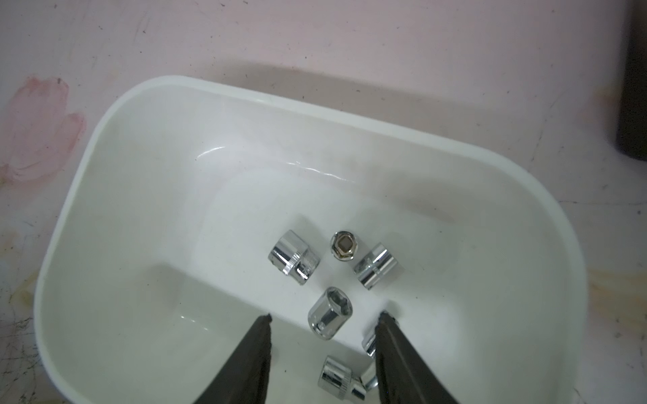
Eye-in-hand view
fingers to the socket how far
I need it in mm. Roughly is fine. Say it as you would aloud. sixty-two millimetres
